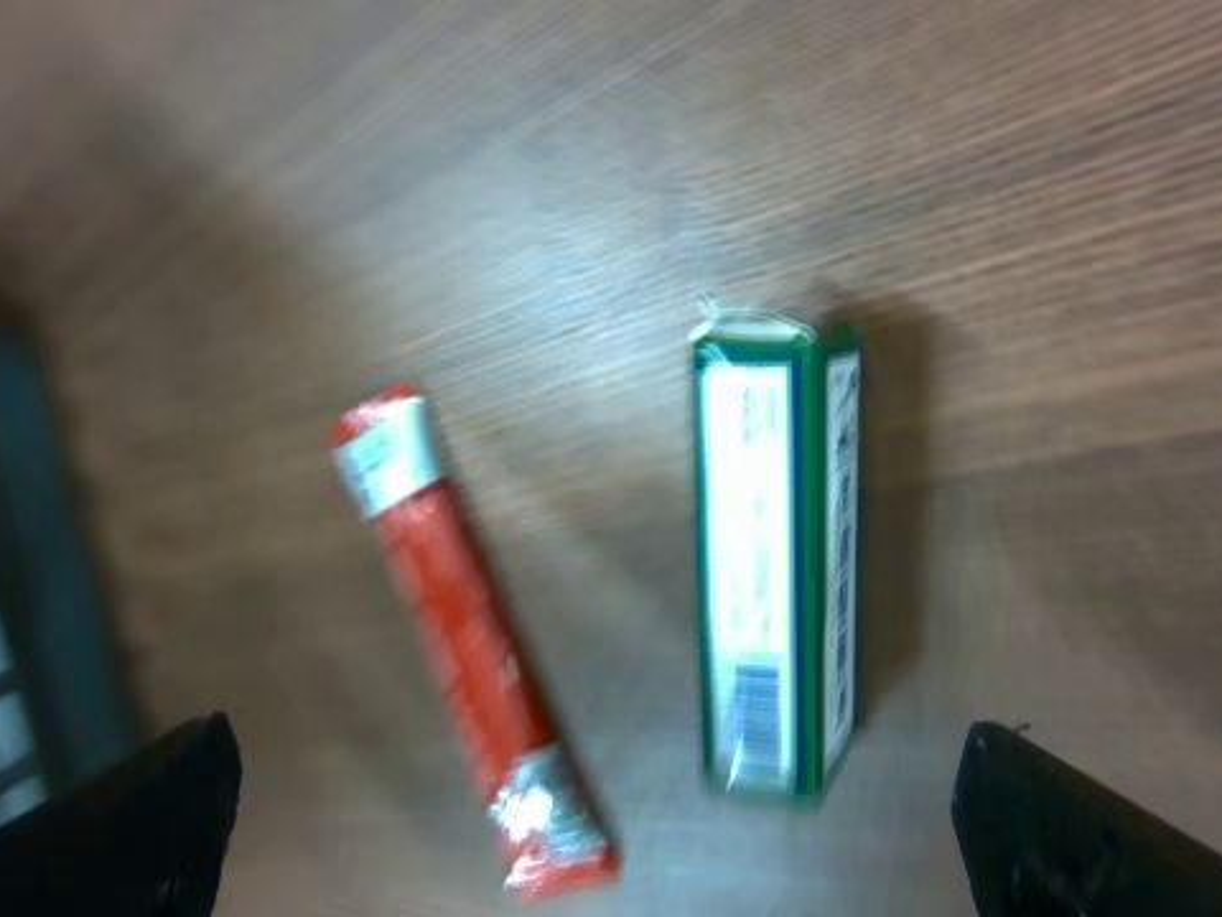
Input: Before I go further, how long is the green box?
Output: 9.1 cm
Input: Let me check the distance from the green box @ x=775, y=368 to the black-and-white barcode @ x=752, y=704.
Output: 6.4 cm
Input: Work out which of the red packet and the green box is closer to the camera.
Output: The green box
